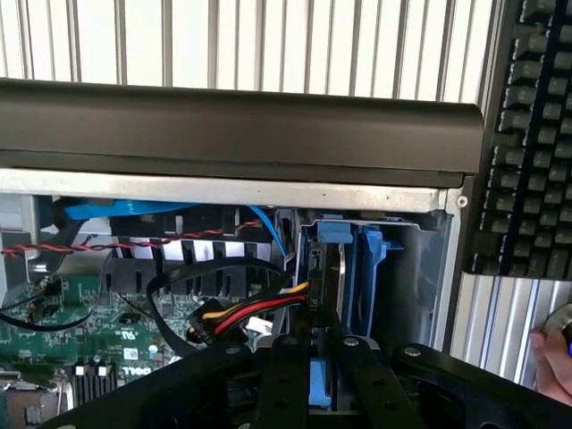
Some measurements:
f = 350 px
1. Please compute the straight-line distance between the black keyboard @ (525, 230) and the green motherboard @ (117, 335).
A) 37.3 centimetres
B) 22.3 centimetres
A
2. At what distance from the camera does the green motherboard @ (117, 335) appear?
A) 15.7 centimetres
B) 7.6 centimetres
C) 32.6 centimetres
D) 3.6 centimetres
C
